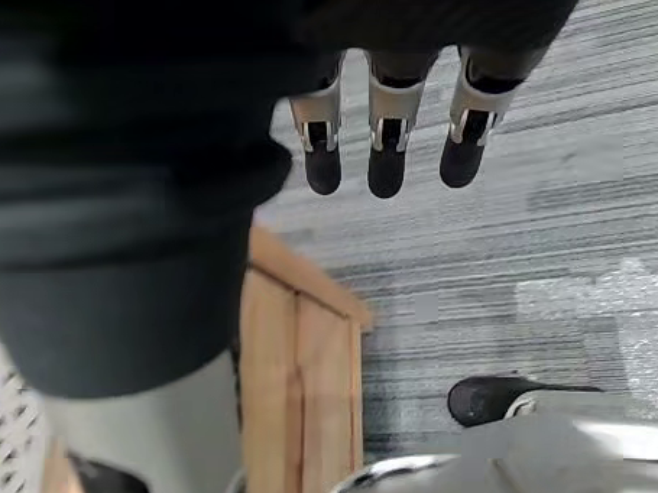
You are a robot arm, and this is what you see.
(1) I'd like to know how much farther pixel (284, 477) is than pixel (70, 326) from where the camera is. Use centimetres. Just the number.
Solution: 28.5
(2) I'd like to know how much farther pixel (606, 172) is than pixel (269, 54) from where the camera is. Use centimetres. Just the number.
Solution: 56.6
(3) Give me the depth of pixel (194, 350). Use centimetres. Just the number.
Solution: 6.2
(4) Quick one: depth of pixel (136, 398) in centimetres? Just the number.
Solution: 5.9
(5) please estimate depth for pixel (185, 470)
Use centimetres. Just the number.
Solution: 6.7
